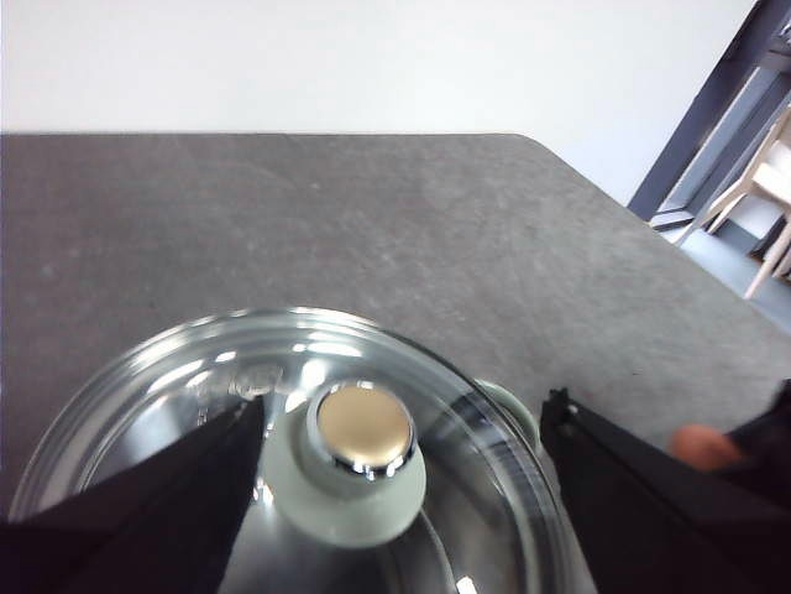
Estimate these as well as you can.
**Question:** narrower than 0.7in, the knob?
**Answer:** no

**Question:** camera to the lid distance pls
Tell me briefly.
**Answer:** 11.8in, roughly.

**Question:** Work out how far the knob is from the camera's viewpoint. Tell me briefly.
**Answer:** 8.8in or so.

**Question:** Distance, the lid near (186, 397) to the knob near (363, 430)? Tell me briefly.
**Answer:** About 4.9in.

